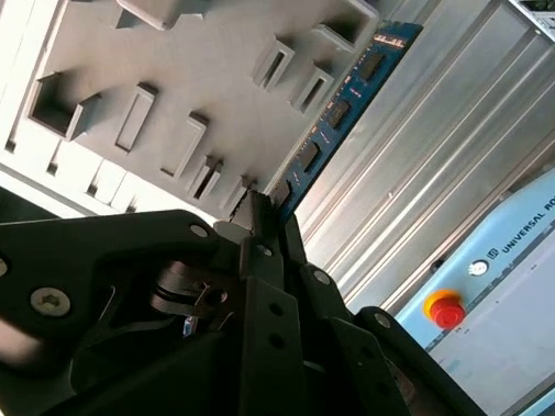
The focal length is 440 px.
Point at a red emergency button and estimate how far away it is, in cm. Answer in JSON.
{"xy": [443, 307], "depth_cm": 40.1}
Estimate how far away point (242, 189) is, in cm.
37.4
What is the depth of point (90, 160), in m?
0.393
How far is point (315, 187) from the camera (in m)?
0.399
